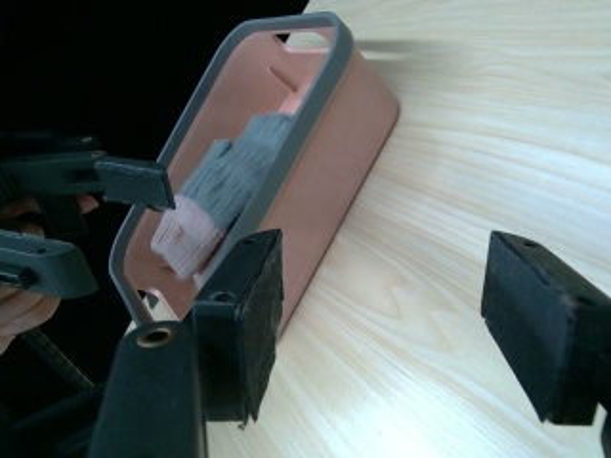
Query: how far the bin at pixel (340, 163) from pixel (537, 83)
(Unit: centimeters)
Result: Roughly 14.2 cm
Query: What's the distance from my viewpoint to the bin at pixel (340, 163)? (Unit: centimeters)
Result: Roughly 31.0 cm
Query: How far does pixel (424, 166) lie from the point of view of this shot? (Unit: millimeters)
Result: Roughly 297 mm
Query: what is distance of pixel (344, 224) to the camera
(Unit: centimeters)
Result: Roughly 33.4 cm
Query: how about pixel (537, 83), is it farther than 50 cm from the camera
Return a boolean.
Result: False
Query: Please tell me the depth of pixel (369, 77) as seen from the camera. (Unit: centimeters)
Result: Roughly 30.2 cm
